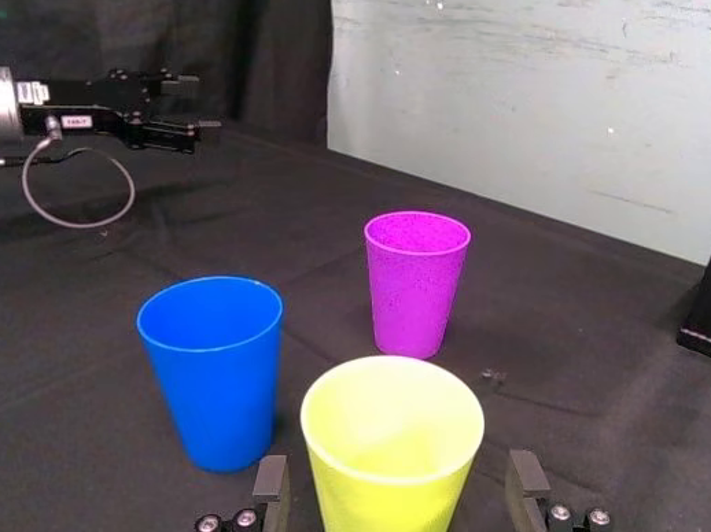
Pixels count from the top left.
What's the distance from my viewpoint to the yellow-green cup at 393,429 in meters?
The depth is 0.221 m.
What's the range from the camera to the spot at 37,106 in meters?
It's 0.417 m away.
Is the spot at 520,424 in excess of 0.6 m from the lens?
no
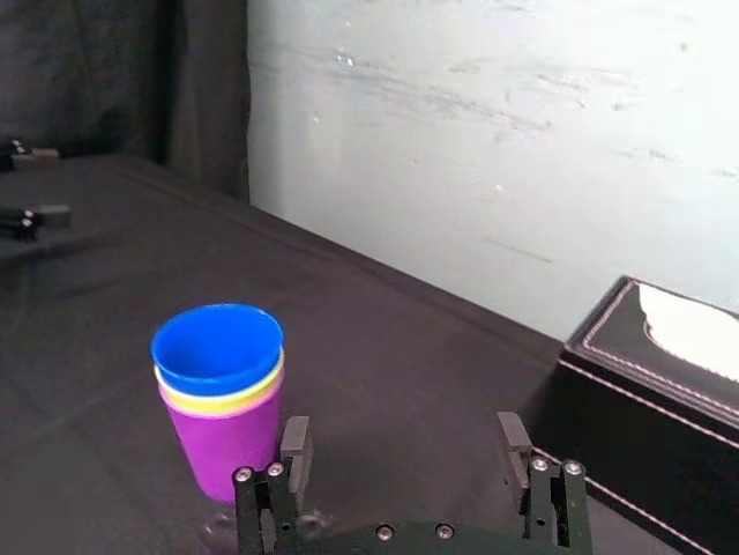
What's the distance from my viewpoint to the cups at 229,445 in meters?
The depth is 0.228 m.
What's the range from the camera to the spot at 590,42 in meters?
It's 0.540 m away.
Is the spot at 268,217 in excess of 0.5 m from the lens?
yes
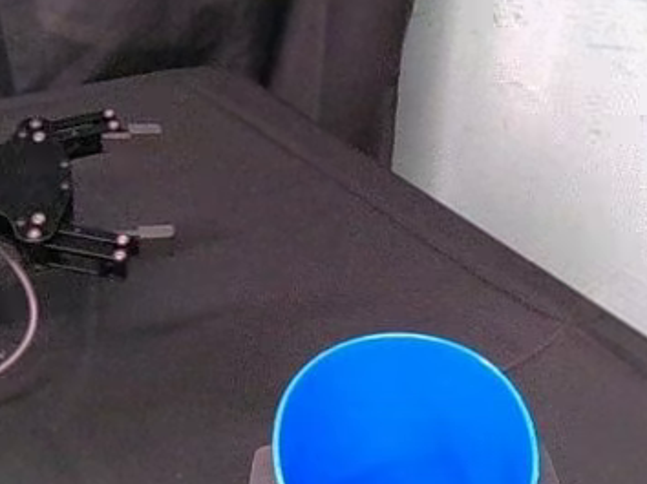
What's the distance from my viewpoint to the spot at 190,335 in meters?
The depth is 0.465 m.
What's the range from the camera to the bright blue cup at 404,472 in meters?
It's 0.193 m away.
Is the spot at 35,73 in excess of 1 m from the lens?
no
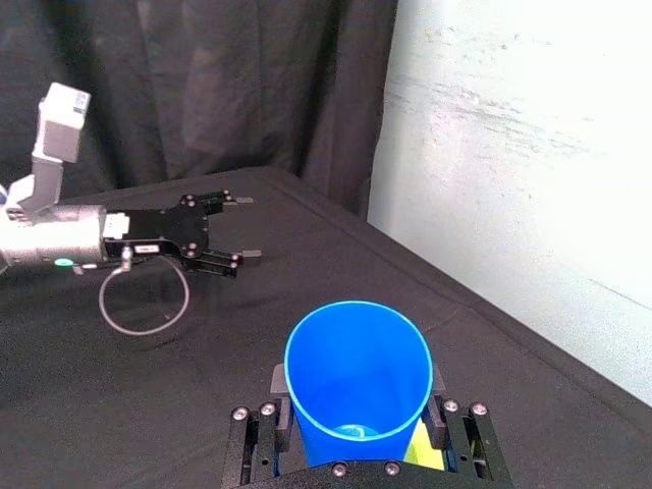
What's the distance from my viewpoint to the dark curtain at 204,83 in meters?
The depth is 0.746 m.
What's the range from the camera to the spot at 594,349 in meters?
It's 0.680 m away.
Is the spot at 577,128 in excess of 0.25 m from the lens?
yes
